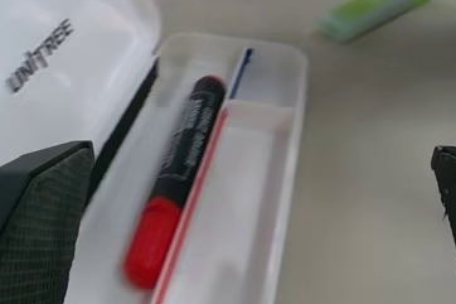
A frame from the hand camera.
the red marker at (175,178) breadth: 1.8 centimeters
